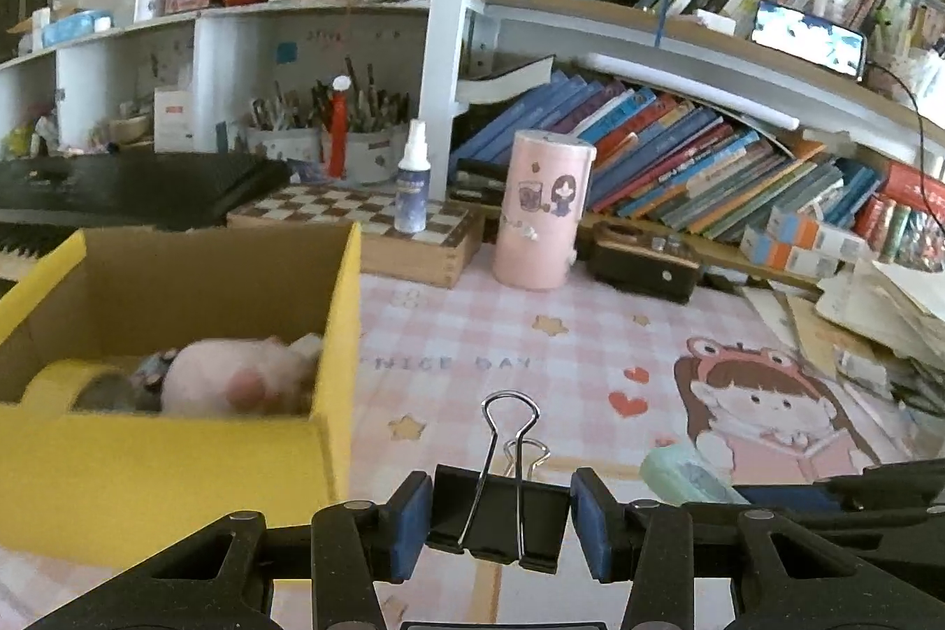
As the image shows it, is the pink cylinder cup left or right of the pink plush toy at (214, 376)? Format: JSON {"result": "right"}
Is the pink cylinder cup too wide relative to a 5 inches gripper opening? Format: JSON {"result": false}
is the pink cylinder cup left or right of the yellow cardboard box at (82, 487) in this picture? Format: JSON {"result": "right"}
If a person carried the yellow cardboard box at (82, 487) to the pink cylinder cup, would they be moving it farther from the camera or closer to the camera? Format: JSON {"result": "farther"}
